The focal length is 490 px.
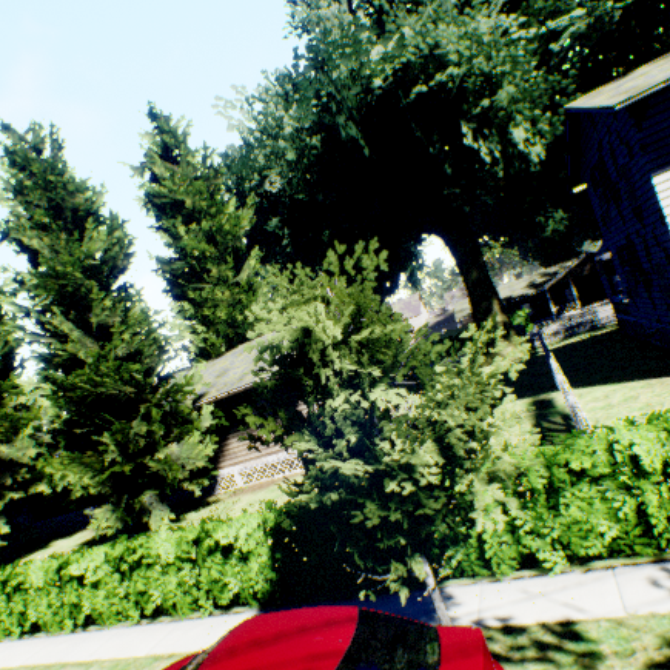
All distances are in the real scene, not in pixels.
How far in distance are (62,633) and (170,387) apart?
9899 mm

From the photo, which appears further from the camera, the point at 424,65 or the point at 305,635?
the point at 424,65

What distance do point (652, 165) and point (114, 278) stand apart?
20186 mm

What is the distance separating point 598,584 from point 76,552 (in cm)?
1166

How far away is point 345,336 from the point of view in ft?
17.9

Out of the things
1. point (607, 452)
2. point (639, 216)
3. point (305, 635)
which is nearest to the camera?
point (305, 635)

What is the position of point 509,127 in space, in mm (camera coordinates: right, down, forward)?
(8948, -10764, 28165)

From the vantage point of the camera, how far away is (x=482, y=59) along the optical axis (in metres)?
27.5

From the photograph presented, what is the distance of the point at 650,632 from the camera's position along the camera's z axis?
5.51m

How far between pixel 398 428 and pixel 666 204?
1493cm

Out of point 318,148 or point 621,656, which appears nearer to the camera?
point 621,656

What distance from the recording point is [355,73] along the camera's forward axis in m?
29.9

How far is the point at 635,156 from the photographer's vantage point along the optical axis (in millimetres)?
16497

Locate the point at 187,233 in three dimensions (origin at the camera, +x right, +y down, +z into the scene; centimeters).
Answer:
(-859, -568, 2812)

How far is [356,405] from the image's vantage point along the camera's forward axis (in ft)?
17.4

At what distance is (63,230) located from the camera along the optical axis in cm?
2071

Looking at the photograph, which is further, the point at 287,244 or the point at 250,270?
the point at 287,244

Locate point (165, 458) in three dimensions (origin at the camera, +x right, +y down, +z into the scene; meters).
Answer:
(-6.96, 5.05, 19.08)

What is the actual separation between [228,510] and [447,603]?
42.8 ft

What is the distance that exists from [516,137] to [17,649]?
29.4 meters

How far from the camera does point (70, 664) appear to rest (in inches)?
357

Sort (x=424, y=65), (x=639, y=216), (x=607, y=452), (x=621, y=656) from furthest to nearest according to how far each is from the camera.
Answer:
(x=424, y=65), (x=639, y=216), (x=607, y=452), (x=621, y=656)

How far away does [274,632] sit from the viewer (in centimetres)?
489
